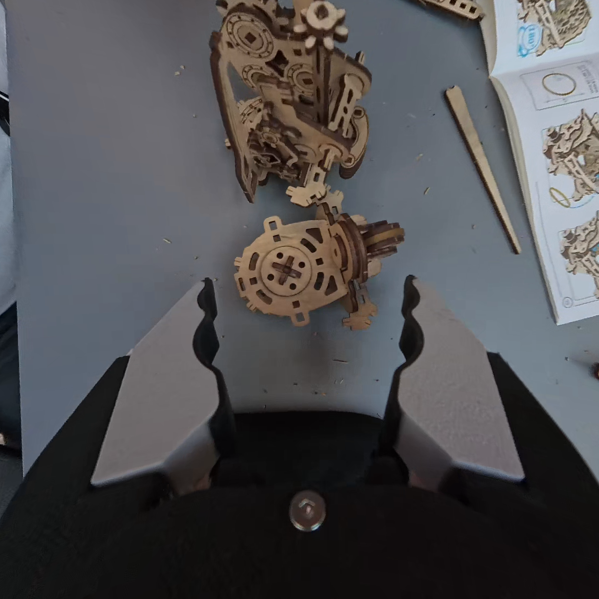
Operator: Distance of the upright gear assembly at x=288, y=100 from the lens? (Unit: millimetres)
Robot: 104 millimetres
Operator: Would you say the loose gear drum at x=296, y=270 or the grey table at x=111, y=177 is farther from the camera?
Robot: the grey table
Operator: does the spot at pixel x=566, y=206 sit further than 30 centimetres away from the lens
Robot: no
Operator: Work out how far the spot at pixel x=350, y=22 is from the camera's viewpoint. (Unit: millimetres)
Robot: 175 millimetres
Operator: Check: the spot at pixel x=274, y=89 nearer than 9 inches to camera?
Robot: yes
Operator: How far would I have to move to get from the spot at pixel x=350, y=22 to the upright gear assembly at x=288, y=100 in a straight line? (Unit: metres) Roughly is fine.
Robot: 0.12 metres
